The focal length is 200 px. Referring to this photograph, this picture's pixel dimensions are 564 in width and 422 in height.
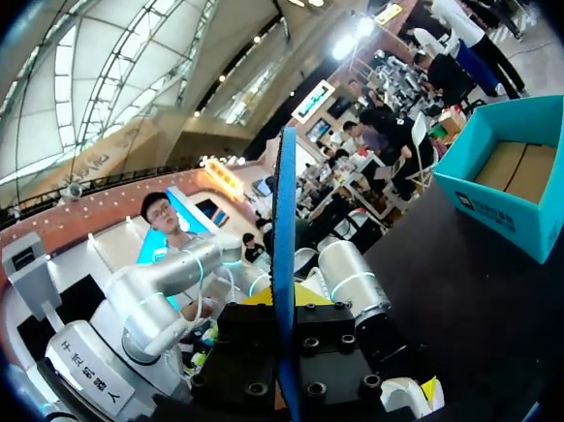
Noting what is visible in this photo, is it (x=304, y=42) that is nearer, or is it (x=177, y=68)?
(x=177, y=68)

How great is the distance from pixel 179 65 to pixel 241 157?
4.101 meters

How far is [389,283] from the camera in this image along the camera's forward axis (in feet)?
1.689

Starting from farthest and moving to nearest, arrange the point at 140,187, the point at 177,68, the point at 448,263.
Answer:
1. the point at 177,68
2. the point at 140,187
3. the point at 448,263

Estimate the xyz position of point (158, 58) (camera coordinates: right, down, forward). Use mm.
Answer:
(-3058, -3709, 3235)

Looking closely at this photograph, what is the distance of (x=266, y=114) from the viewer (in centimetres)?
674.1

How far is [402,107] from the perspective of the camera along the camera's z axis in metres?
3.641

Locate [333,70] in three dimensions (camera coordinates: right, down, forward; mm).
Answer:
(1648, -4558, 5302)

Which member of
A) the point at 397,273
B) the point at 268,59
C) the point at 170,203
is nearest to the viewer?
the point at 397,273

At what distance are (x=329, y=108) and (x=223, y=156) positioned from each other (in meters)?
4.092

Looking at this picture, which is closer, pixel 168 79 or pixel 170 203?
pixel 170 203

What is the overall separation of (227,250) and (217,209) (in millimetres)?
4096

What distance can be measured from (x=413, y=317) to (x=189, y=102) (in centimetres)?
646.4

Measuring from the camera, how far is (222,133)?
6.408 m

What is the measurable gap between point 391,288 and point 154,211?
108.1cm

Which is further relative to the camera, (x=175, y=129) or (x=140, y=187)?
(x=175, y=129)

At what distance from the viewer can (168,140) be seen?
16.505 ft

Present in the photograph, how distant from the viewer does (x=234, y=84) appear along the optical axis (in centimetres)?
533.7

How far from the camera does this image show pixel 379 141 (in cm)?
234.3

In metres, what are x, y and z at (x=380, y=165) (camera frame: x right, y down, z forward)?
(1.181, -0.554, 2.214)

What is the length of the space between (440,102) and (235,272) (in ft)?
12.615

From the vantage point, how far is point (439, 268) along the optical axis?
1.218ft

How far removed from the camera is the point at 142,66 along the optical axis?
3021mm
